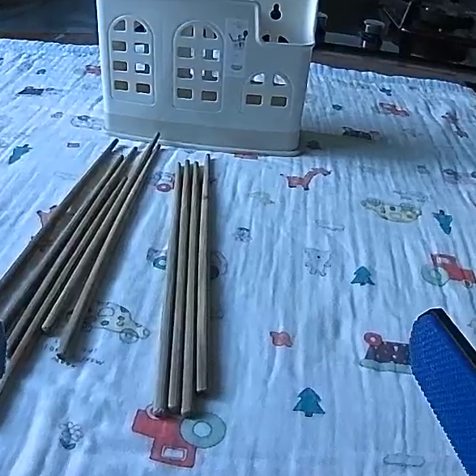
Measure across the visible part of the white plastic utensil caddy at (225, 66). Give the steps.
True span ≈ 18.7 cm
Opposite edges: (101, 57), (308, 73)
Span in pixels = √((308 − 101)² + (73 − 57)²) = 208 px
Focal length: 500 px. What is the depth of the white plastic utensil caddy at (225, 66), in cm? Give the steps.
Depth = focal length × true span / span in pixels = 500 × 18.7 / 208 = 45.0 cm
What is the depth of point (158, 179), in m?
0.414
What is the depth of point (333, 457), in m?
0.212
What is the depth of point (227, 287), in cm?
31.4
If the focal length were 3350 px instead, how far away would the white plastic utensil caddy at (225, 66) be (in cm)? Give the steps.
Depth = focal length × true span / span in pixels = 3350 × 18.7 / 208 = 301.2 cm
